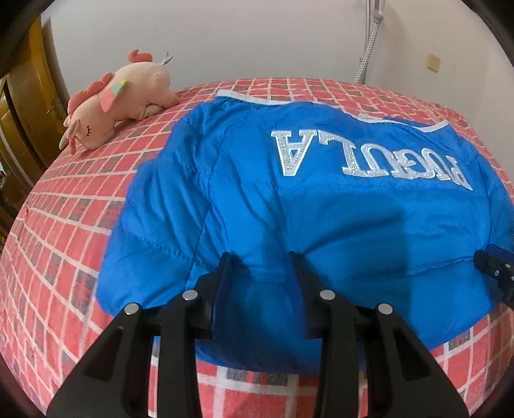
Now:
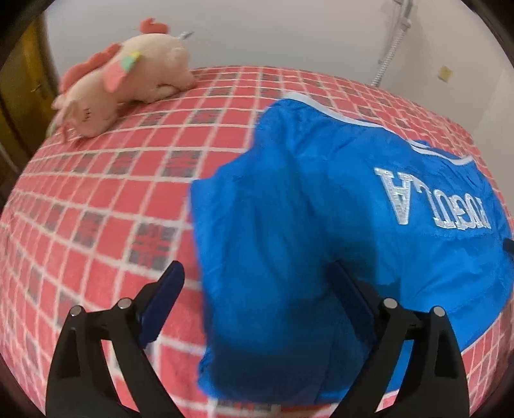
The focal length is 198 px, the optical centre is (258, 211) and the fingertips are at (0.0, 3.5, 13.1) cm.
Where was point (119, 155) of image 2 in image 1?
[109, 159]
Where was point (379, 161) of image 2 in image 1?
[281, 125]
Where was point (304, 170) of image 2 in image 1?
[202, 145]
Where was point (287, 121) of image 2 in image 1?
[203, 111]
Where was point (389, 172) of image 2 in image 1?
[287, 132]
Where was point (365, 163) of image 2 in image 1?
[259, 129]
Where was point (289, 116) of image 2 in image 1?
[206, 107]
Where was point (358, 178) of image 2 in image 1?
[248, 142]
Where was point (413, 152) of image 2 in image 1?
[348, 118]
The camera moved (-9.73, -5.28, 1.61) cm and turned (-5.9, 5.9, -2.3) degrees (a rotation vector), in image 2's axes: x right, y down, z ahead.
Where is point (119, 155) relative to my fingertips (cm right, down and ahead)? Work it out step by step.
In image 1: (109, 159)
Lens distortion: too large to triangulate
Estimated depth ≈ 22.0 cm
Right of the camera ≈ -19.7 cm
Down from the camera ≈ -7.9 cm
Offset = (right, down, depth) - fingertips = (-19.7, -7.9, 22.0) - (0.0, 3.5, 13.1) = (-19.7, -11.4, 8.9) cm
Would closing now pinch that exact spot? no
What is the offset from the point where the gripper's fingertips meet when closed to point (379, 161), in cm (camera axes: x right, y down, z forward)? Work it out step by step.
In image 1: (281, 125)
Lens distortion: too large to triangulate
Estimated depth ≈ 14.5 cm
Right of the camera ≈ 10.6 cm
Down from the camera ≈ -4.4 cm
Offset = (right, down, depth) - fingertips = (10.6, -4.4, 14.5) - (0.0, 3.5, 13.1) = (10.6, -7.9, 1.4) cm
Would closing now pinch that exact spot? no
